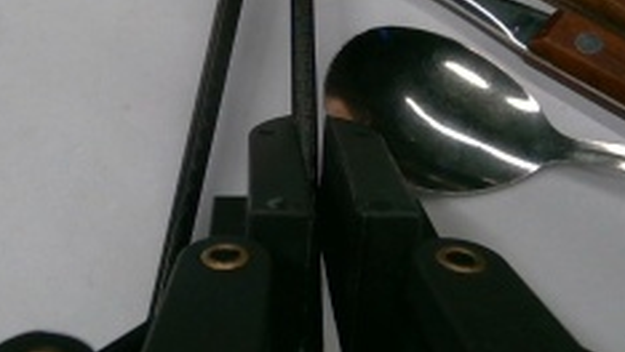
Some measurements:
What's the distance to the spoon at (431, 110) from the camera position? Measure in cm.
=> 11.6 centimetres
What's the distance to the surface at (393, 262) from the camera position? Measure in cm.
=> 7.6 centimetres
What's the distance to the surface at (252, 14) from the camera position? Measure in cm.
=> 15.1 centimetres
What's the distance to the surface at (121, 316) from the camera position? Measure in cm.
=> 11.9 centimetres
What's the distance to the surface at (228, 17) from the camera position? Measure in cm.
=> 13.8 centimetres
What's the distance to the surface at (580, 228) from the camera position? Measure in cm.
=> 12.8 centimetres
